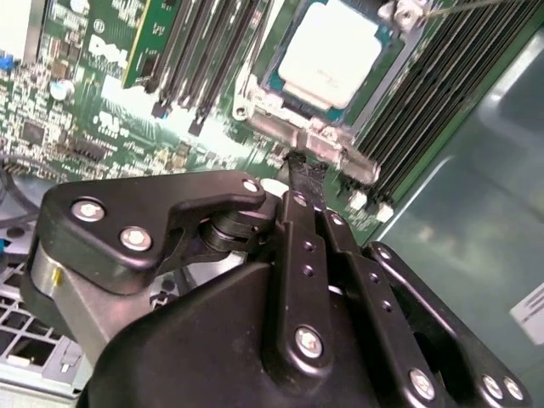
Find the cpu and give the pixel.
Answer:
[331, 51]

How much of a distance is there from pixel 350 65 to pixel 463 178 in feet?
0.288

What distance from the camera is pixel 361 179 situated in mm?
207

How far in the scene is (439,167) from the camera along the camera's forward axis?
206 mm

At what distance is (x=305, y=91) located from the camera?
180mm

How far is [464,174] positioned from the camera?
0.185 m

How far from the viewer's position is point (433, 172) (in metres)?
0.208

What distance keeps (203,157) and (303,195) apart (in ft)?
0.308

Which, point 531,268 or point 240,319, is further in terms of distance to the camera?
point 531,268

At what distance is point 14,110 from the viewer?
0.618 feet

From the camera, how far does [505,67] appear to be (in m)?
0.183

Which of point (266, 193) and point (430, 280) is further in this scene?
point (430, 280)

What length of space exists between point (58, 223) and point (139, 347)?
0.030 meters

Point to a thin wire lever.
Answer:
[457,9]

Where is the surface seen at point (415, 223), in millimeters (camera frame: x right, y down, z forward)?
(89, 13, 206)

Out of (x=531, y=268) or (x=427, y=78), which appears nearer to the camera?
(x=531, y=268)

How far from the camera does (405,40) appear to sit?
0.570 ft

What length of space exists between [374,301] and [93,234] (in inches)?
2.58

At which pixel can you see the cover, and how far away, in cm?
[336, 147], 19.4 cm

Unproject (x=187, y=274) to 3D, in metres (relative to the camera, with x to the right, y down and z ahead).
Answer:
(-0.048, 0.042, 0.196)
